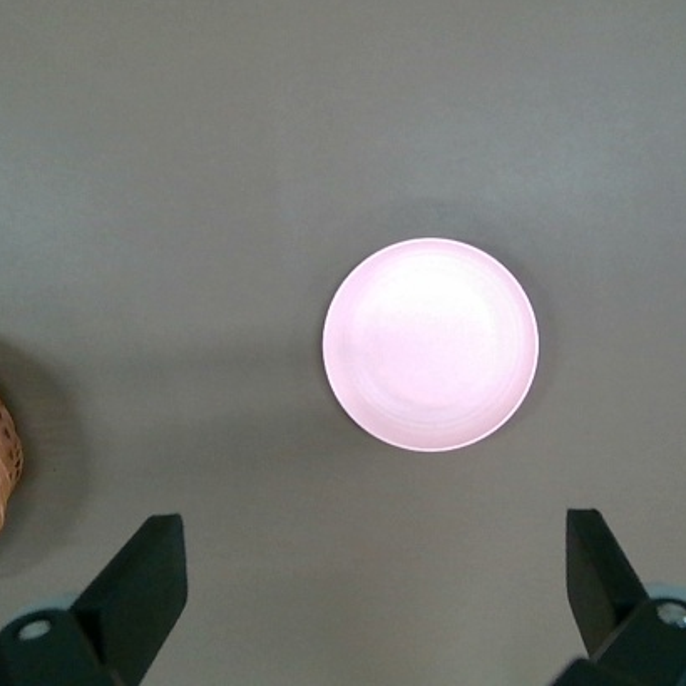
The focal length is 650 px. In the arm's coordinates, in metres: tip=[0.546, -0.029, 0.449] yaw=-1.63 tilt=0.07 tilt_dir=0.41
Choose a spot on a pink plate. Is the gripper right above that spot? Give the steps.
Pink plate: at (432, 327)
Spot straight below the gripper: (417, 324)
Offset right in the image ~ 0.014 m
Offset up in the image ~ -0.003 m
Image right, in the arm's axes = (cos(yaw), sin(yaw)) = (cos(-1.63), sin(-1.63)) = (-0.059, -0.998)
Image up, in the arm's axes = (-sin(yaw), cos(yaw)) = (0.998, -0.059)
Move = offset right * image right + offset up * image up = 0.014 * (-0.059, -0.998) + (-0.003) * (0.998, -0.059) = (-0.004, -0.014) m
New position = tip + move = (0.546, -0.029) + (-0.004, -0.014) = (0.542, -0.043) m
Distance to move = sqrt((-0.004)**2 + (-0.014)**2) = 0.015 m
Lined up (within 0.02 m)? 0.015 < 0.02, so yes
